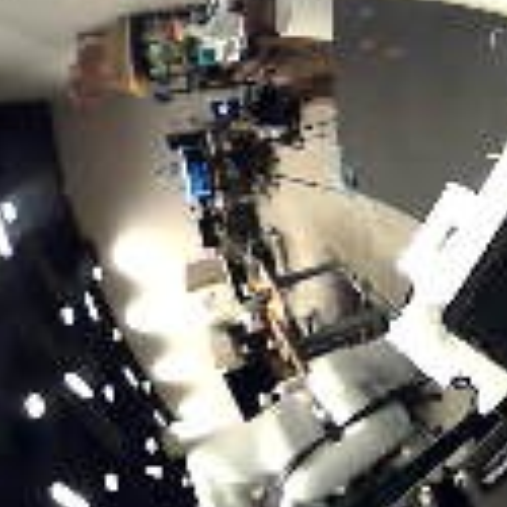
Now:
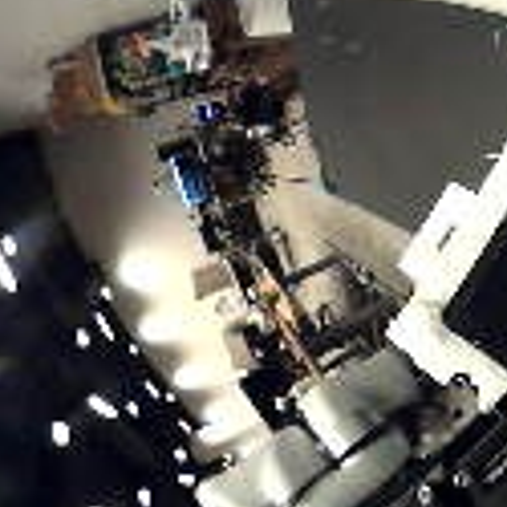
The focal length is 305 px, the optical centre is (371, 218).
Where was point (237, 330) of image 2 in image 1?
[222, 328]
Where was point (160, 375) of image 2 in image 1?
[140, 363]
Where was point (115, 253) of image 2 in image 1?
[111, 237]
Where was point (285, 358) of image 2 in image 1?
[272, 358]
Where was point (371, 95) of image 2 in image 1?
[404, 95]
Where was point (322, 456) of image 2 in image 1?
[324, 424]
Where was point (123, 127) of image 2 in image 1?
[138, 112]
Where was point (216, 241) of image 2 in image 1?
[214, 236]
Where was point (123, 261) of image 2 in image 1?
[118, 246]
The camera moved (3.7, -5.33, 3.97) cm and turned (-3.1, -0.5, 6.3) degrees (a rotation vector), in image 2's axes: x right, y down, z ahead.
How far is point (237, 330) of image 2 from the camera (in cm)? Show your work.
Match in image 1: (222, 328)
Lens distortion: too large to triangulate
Estimated depth ≈ 556.4 cm
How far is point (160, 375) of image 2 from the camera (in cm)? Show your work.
Match in image 1: (140, 363)
Lens distortion: too large to triangulate
Estimated depth ≈ 516.0 cm
